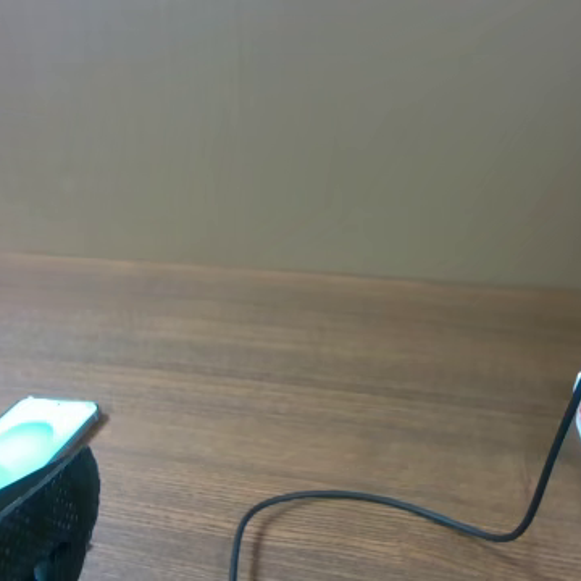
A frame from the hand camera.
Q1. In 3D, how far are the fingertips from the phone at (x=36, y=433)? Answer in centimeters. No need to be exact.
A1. 36

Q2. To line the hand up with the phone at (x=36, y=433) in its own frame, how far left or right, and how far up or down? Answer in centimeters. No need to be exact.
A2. left by 23 and down by 18

